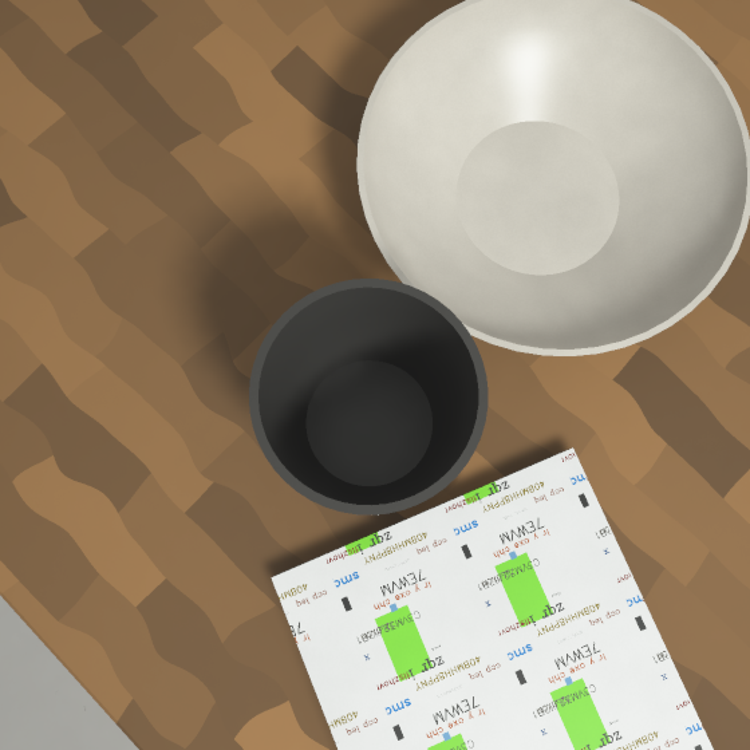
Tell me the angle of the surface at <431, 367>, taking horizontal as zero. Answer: 79 degrees
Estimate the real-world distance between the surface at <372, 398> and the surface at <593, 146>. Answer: 0.163 metres
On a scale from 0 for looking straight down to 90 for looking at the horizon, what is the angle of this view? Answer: 10 degrees
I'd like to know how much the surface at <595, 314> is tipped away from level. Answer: 38 degrees
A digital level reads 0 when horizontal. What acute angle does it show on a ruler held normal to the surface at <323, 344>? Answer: 9 degrees
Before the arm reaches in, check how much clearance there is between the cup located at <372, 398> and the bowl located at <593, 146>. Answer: 0.008 metres
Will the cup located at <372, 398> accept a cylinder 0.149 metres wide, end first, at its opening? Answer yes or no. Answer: No
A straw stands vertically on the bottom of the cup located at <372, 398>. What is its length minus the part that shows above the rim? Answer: 0.085 metres
